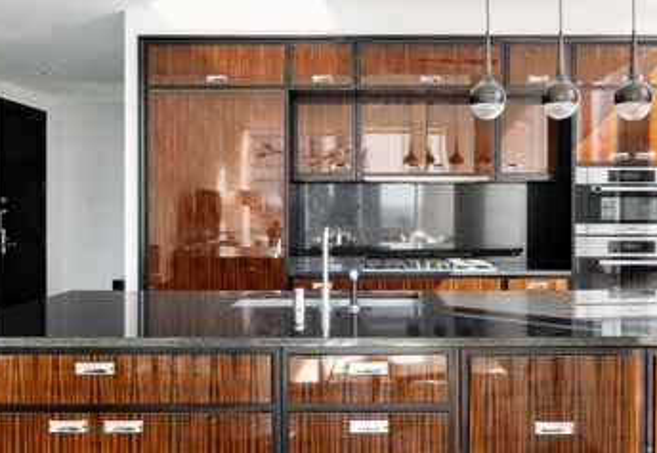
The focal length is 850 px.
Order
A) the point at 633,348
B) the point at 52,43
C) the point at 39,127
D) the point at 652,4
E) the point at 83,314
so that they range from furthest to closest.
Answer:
the point at 39,127
the point at 52,43
the point at 652,4
the point at 83,314
the point at 633,348

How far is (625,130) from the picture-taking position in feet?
17.7

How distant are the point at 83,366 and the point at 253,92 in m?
3.18

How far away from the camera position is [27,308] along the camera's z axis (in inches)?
127

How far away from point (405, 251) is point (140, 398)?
360cm

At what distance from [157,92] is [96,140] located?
429cm

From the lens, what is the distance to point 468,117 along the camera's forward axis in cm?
558

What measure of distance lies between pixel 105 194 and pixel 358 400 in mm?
7521

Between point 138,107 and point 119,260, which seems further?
point 119,260

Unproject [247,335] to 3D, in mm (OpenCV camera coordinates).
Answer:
(-240, 325, 2546)

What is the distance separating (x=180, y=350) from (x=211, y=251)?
9.78ft

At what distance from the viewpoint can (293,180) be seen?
5.65 meters

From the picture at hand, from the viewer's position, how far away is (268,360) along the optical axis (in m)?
2.52

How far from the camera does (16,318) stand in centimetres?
295

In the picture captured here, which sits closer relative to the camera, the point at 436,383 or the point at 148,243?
the point at 436,383

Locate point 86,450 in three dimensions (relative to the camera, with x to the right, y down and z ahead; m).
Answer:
(-0.71, 0.66, 2.55)

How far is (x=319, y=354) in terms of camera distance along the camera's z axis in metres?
2.52

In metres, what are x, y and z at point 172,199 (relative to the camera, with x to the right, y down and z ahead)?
(-0.98, -0.17, 5.48)

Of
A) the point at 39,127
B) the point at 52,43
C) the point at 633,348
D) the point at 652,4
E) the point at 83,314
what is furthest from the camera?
the point at 39,127

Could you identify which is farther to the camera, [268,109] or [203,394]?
[268,109]

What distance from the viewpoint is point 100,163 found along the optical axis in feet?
31.2

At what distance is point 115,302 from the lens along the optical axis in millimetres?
3420

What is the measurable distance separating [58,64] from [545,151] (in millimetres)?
4189
